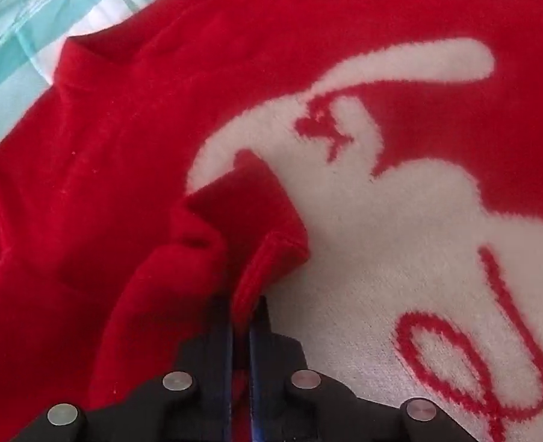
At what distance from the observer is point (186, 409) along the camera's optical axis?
7.2 centimetres

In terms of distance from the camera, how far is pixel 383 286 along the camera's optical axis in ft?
0.371

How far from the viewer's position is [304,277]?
121 millimetres

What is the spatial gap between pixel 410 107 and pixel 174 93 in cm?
10.6

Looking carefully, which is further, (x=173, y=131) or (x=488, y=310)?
(x=173, y=131)

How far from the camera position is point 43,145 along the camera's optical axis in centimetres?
16.9

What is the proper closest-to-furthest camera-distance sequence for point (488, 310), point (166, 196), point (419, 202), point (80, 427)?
point (80, 427) < point (488, 310) < point (419, 202) < point (166, 196)

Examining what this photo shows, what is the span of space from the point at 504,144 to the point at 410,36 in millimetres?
70

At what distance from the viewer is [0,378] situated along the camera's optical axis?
0.103 meters

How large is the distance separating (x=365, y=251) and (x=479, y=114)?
75mm

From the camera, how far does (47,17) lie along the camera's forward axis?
23.5cm

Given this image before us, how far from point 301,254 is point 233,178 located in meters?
0.038

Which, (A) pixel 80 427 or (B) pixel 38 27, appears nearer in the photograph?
(A) pixel 80 427

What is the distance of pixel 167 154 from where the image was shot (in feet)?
0.488

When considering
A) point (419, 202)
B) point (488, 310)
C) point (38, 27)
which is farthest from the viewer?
point (38, 27)

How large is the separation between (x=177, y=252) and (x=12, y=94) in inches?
7.92

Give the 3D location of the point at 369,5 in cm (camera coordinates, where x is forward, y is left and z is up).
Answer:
(16.3, -5.3, 10.9)

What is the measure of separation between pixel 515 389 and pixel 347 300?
0.209 ft

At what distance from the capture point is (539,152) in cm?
11.5

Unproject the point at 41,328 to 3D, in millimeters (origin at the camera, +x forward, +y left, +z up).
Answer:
(112, 82, -40)

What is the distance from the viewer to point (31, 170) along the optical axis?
16.1cm

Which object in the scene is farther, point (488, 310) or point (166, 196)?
point (166, 196)

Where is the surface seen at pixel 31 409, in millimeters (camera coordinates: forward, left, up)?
(105, 88, -72)
